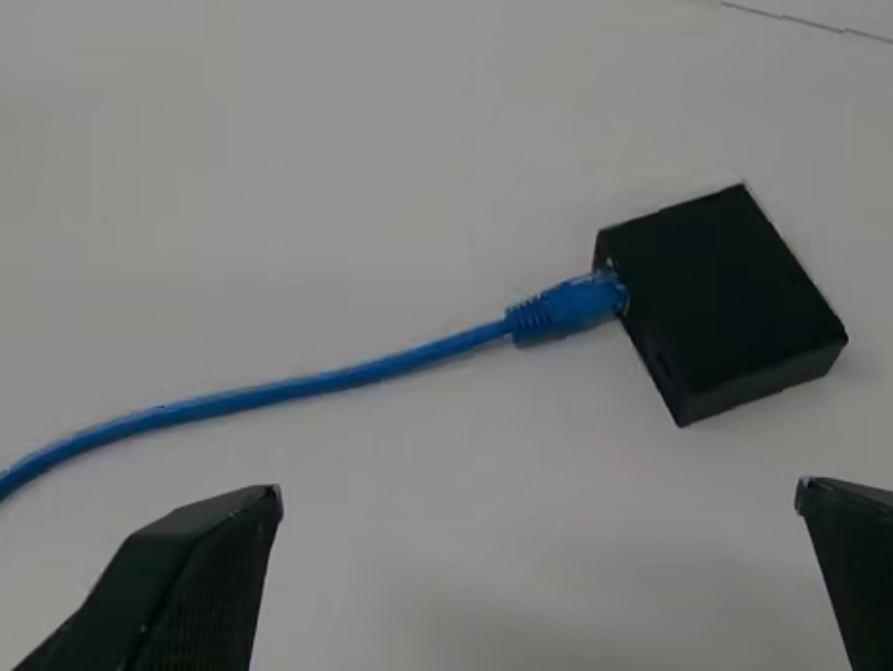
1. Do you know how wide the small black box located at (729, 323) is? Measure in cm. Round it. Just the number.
4
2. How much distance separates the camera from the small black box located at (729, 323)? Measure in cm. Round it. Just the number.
18
